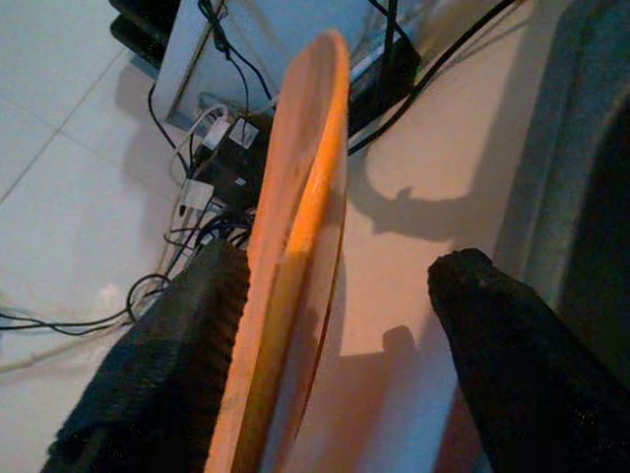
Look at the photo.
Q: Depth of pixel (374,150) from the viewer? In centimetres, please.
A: 40.1cm
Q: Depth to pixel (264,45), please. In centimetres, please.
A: 47.1cm
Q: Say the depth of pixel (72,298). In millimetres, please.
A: 638mm
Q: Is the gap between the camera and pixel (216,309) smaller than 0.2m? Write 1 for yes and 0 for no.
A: 1
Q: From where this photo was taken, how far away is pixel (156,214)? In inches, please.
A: 28.0in
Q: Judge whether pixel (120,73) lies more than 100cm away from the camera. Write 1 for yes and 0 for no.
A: 0
